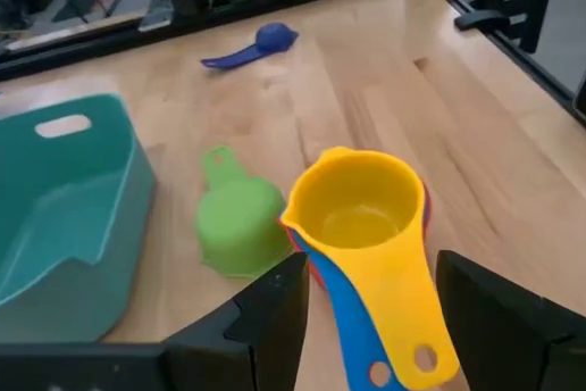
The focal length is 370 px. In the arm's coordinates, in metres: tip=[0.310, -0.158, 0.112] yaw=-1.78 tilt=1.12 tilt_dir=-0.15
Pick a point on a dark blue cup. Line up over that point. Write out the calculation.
Dark blue cup: pixel (350, 340)
Going straight down, the gripper lands at: (380, 363)
Offset right in the picture ≈ -0.012 m
Offset up in the picture ≈ 0.010 m
Picture right, in the arm's axes = (cos(yaw), sin(yaw)) = (cos(-1.78), sin(-1.78)) = (-0.208, -0.978)
Picture up, in the arm's axes = (-sin(yaw), cos(yaw)) = (0.978, -0.208)
Move = offset right * picture right + offset up * picture up = -0.012 * (-0.208, -0.978) + 0.010 * (0.978, -0.208) = (0.012, 0.010) m
Goal = tip + move = (0.310, -0.158) + (0.012, 0.010) = (0.322, -0.148) m
Length of the move = sqrt(0.012^2 + 0.010^2) = 0.016 m
Lined up already (within 0.02 m)? 0.016 < 0.02, so yes
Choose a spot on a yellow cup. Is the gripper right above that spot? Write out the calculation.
Yellow cup: pixel (360, 222)
Going straight down, the gripper lands at: (380, 363)
Offset right in the picture ≈ -0.005 m
Offset up in the picture ≈ 0.097 m
Picture right, in the arm's axes = (cos(yaw), sin(yaw)) = (cos(-1.78), sin(-1.78)) = (-0.208, -0.978)
Picture up, in the arm's axes = (-sin(yaw), cos(yaw)) = (0.978, -0.208)
Move = offset right * picture right + offset up * picture up = -0.005 * (-0.208, -0.978) + 0.097 * (0.978, -0.208) = (0.096, -0.015) m
Goal = tip + move = (0.310, -0.158) + (0.096, -0.015) = (0.406, -0.173) m
Length of the move = sqrt(0.096^2 + (-0.015)^2) = 0.097 m
Lined up (within 0.02 m)? 0.097 >= 0.02, so no
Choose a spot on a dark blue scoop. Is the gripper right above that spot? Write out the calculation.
Dark blue scoop: pixel (274, 39)
Going straight down, the gripper lands at: (380, 363)
Offset right in the picture ≈ -0.100 m
Offset up in the picture ≈ 0.421 m
Picture right, in the arm's axes = (cos(yaw), sin(yaw)) = (cos(-1.78), sin(-1.78)) = (-0.208, -0.978)
Picture up, in the arm's axes = (-sin(yaw), cos(yaw)) = (0.978, -0.208)
Move = offset right * picture right + offset up * picture up = -0.100 * (-0.208, -0.978) + 0.421 * (0.978, -0.208) = (0.433, 0.010) m
Goal = tip + move = (0.310, -0.158) + (0.433, 0.010) = (0.743, -0.148) m
Length of the move = sqrt(0.433^2 + 0.010^2) = 0.433 m
Lined up (within 0.02 m)? 0.433 >= 0.02, so no
